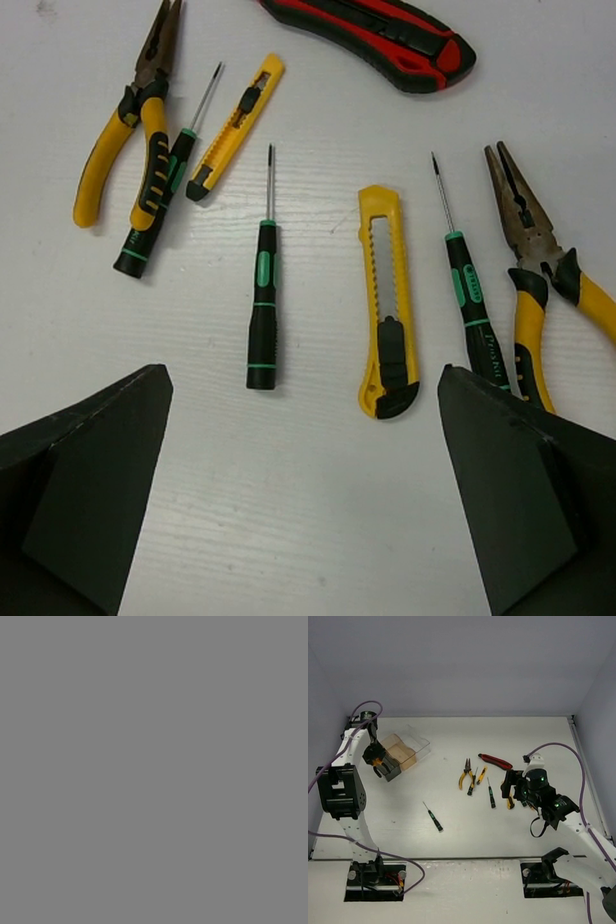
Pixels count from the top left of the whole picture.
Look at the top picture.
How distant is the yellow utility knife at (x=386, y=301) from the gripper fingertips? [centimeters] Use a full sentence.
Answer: The Euclidean distance from the gripper fingertips to the yellow utility knife at (x=386, y=301) is 13.6cm.
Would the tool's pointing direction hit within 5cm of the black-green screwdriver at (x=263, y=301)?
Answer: No.
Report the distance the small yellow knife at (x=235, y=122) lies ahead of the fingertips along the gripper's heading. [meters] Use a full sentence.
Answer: Counting only the direction the gripper points, the small yellow knife at (x=235, y=122) is ahead of the jaw tips by 0.203m.
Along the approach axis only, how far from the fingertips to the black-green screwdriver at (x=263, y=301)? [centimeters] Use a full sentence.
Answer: The fingertips would come level with the black-green screwdriver at (x=263, y=301) after a forward move of 10.6cm.
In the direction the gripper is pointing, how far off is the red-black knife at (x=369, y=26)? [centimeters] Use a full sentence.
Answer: Along the gripper's pointing direction, the red-black knife at (x=369, y=26) lies ahead of the fingertips by 22.0cm.
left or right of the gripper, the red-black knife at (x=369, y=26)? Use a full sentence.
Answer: Horizontally, the red-black knife at (x=369, y=26) is offset from the gripper to the right.
